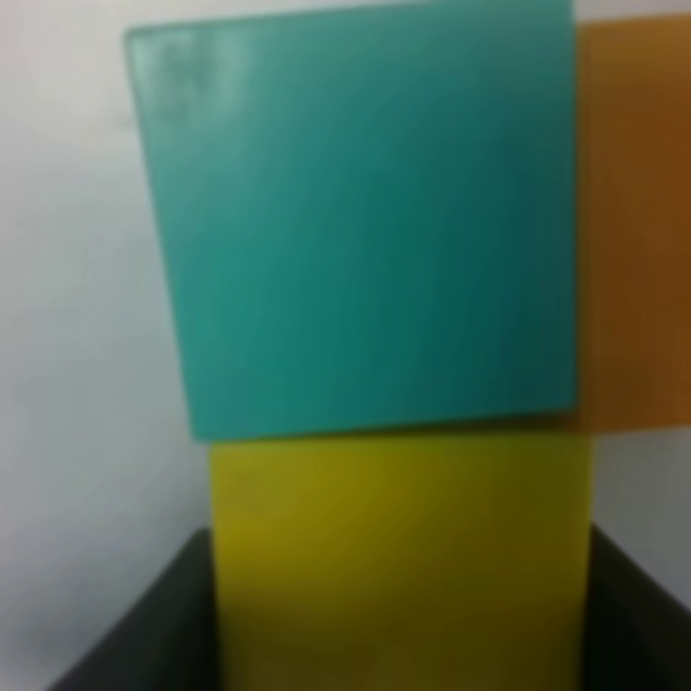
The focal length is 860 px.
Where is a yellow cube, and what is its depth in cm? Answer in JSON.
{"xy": [400, 554], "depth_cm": 9.7}
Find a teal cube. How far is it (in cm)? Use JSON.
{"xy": [366, 215], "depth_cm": 8.4}
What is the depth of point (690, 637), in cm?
9.3
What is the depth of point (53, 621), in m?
0.108
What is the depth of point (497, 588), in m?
0.098
